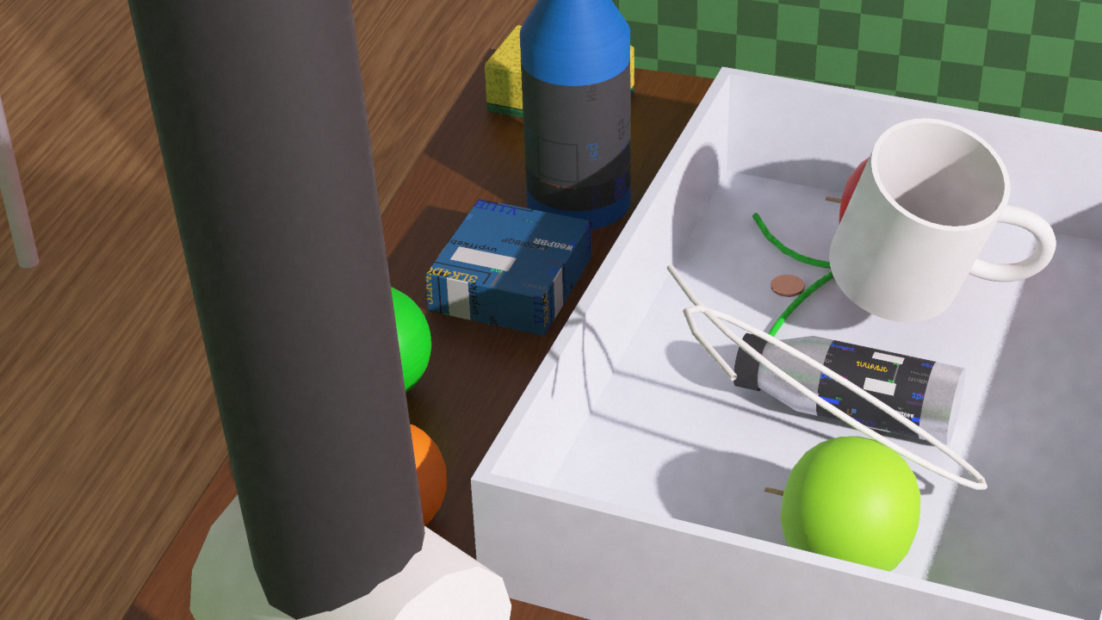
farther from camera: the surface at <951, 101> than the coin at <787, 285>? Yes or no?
yes
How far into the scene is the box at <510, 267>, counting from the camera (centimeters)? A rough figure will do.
114
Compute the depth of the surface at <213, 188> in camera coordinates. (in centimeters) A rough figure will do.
63
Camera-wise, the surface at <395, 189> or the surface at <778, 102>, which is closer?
surface at <778, 102>
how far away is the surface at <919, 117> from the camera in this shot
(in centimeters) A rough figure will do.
119
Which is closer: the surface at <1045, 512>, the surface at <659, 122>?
surface at <1045, 512>
